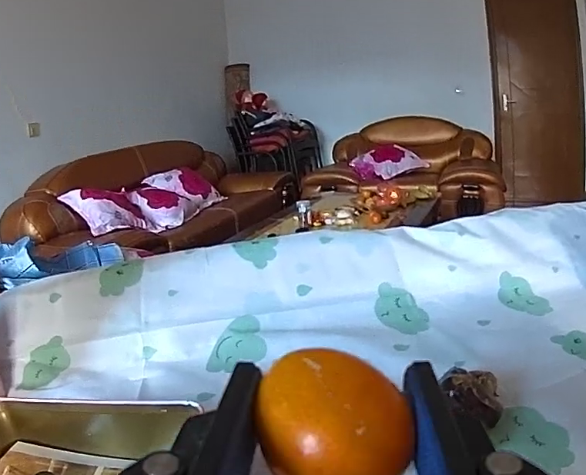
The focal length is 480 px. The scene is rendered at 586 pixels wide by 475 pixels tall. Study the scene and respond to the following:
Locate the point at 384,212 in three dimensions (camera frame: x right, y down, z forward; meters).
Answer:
(0.411, -0.114, 2.093)

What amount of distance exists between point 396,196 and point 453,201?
1162 mm

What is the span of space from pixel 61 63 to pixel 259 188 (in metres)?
1.74

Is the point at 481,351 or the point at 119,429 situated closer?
the point at 119,429

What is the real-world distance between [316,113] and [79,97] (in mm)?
2327

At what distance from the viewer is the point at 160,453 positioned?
80 mm

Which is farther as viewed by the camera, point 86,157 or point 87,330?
point 86,157

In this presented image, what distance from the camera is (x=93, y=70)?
3.01 metres

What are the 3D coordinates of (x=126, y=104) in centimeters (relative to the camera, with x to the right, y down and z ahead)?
(-128.0, -102.0, 334.9)

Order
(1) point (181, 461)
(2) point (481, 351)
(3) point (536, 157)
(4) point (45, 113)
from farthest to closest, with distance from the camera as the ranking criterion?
(3) point (536, 157) → (4) point (45, 113) → (2) point (481, 351) → (1) point (181, 461)

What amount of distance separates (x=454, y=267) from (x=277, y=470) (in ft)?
1.22

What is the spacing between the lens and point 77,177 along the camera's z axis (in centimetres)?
262.0

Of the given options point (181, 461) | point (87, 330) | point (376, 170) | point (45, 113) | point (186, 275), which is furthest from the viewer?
point (376, 170)

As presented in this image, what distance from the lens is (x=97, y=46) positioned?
9.916ft

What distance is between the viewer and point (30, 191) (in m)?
2.46

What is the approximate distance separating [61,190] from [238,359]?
251.3cm

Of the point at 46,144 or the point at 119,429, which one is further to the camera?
the point at 46,144

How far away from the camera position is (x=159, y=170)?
10.485 ft

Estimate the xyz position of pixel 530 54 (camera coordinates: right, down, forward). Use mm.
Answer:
(2124, -1704, 3659)

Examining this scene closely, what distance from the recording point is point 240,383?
0.10 m

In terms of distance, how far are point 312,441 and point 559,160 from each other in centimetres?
451.3

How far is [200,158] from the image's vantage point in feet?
12.16

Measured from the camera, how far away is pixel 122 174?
9.567ft
